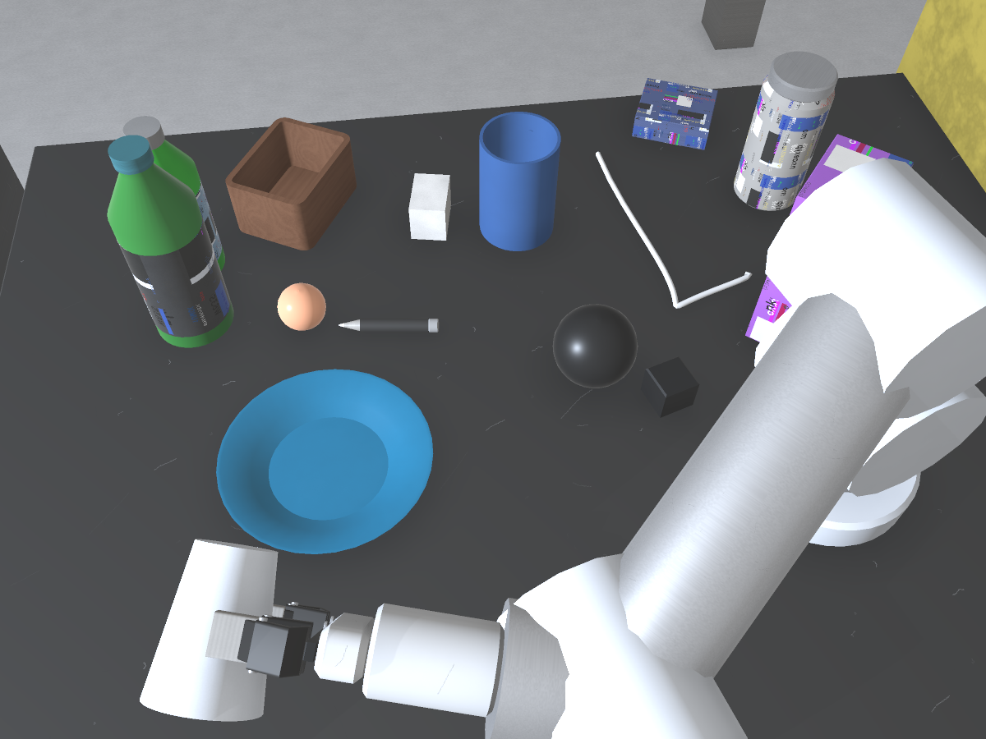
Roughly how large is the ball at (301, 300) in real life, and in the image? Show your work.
True size ~ 4.1 cm
Opposite edges: (301, 283), (301, 330)
Size in pixels = 330 - 283 = 47 px
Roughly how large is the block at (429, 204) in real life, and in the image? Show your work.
True size ~ 6.5 cm
Opposite edges: (428, 239), (431, 174)
Size in pixels = sqrt((431 - 428)**2 + (239 - 174)**2) = 65 px
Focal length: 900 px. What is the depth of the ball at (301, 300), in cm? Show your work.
Depth = focal length * true size / size in pixels = 900 * 4.1 / 47 = 78.5 cm
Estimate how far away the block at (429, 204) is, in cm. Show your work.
Depth = focal length * true size / size in pixels = 900 * 6.5 / 65 = 90.0 cm
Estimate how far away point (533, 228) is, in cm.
86.8
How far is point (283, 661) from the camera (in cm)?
46.0
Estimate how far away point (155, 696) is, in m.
0.493
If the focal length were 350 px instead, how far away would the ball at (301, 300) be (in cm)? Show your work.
Depth = focal length * true size / size in pixels = 350 * 4.1 / 47 = 30.5 cm
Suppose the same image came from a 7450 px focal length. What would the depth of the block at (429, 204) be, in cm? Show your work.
Depth = focal length * true size / size in pixels = 7450 * 6.5 / 65 = 745.0 cm
